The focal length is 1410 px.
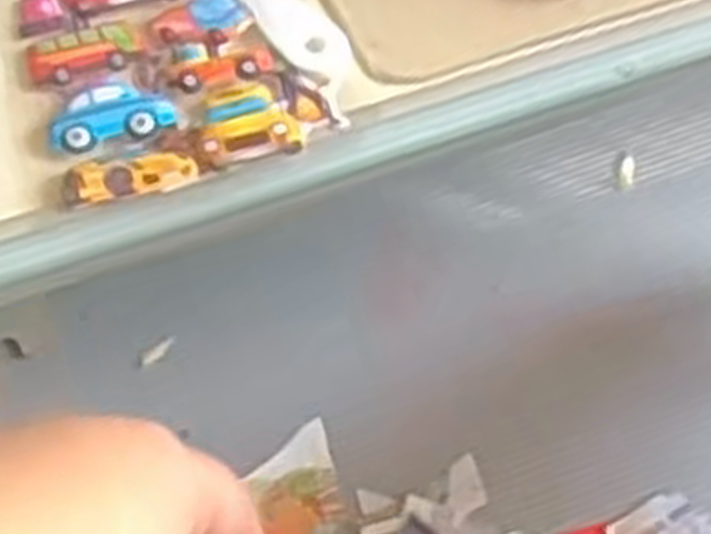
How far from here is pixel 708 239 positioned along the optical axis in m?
0.47

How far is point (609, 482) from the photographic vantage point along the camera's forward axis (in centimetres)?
42.9

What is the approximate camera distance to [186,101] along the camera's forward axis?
32.9 centimetres

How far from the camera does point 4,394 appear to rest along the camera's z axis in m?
0.43

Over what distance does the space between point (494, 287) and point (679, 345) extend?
6.0cm

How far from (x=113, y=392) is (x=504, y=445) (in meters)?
0.12

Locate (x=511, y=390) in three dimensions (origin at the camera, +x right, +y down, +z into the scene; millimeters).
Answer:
(48, 39, 444)

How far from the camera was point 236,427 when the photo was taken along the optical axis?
428 millimetres

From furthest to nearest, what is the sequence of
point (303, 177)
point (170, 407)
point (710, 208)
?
point (710, 208), point (170, 407), point (303, 177)

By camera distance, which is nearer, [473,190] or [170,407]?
[170,407]

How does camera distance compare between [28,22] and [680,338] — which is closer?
[28,22]

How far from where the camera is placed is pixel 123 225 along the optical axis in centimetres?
31.5

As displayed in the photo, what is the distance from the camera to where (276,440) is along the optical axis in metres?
0.43

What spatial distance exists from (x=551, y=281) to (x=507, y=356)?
0.103 feet

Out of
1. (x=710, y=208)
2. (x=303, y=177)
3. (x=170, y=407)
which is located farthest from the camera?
(x=710, y=208)

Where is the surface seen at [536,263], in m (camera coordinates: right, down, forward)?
(0.059, -0.001, 0.467)

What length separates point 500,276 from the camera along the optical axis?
464 millimetres

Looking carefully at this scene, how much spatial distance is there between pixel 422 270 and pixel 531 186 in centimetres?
5.0

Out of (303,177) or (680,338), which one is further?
(680,338)

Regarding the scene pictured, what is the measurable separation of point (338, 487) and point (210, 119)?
5.56 inches

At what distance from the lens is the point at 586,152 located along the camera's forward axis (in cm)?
48.8

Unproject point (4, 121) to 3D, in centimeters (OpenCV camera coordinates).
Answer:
(-8.2, -3.4, 32.7)

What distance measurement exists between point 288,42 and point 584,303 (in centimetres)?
16.3
